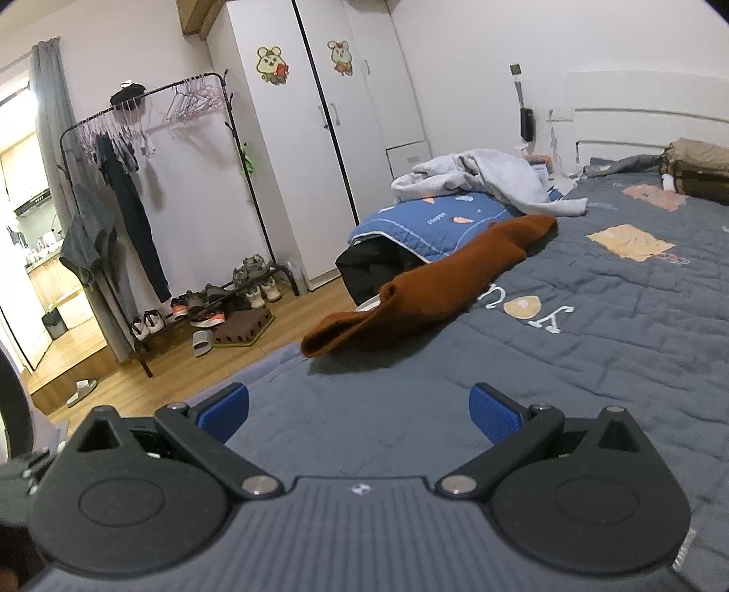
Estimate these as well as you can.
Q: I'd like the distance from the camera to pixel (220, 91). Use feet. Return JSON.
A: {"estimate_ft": 5.0}
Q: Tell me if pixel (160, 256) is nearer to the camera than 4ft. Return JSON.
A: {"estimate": false}
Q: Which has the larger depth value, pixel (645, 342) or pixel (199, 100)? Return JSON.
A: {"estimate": "pixel (199, 100)"}
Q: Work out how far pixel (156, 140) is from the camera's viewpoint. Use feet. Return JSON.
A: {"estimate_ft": 5.1}
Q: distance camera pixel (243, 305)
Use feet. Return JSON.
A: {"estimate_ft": 6.2}
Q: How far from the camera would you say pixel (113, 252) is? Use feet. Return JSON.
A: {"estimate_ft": 4.9}
